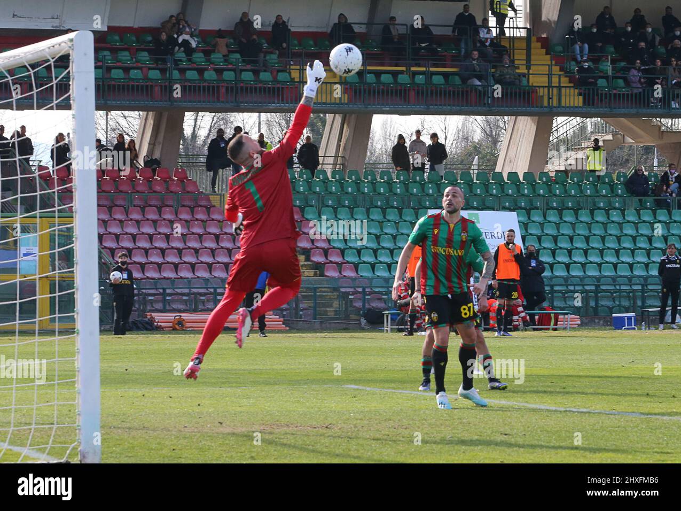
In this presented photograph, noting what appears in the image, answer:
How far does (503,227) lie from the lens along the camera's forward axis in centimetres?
2884

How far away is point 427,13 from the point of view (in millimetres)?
36257

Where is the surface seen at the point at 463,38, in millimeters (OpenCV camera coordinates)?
(3988, -7019, 33697)

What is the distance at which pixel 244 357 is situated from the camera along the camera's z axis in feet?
52.7

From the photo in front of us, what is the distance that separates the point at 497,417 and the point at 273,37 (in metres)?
25.1

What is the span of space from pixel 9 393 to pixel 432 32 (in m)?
27.0

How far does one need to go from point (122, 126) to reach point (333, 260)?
31.9 meters

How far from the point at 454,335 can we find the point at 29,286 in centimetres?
969

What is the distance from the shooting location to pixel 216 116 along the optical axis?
60.2m

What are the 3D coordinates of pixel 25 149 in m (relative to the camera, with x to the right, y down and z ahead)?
(-6.88, -2.32, 22.78)

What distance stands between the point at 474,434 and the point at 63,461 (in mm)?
2957

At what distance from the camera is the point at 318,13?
34936 millimetres

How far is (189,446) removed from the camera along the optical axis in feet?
22.6

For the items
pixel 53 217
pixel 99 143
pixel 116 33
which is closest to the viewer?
pixel 53 217

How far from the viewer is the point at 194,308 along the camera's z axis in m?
24.8

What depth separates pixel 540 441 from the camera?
7206mm

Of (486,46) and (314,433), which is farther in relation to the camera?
(486,46)

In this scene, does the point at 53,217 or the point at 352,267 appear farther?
the point at 352,267

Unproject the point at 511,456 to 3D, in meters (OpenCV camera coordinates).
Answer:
(1.08, 1.26, 6.55)

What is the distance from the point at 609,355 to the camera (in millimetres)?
16432

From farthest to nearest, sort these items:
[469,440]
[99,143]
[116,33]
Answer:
[116,33] > [99,143] > [469,440]

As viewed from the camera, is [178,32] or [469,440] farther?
[178,32]
